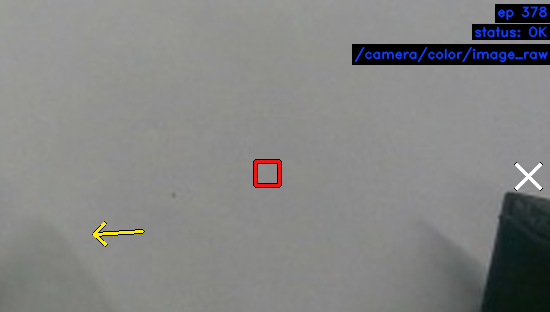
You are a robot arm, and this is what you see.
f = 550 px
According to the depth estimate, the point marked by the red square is 11 centimetres from the camera.
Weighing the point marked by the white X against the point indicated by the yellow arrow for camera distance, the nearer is the point indicated by the yellow arrow.
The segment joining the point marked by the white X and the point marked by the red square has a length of 5 centimetres.
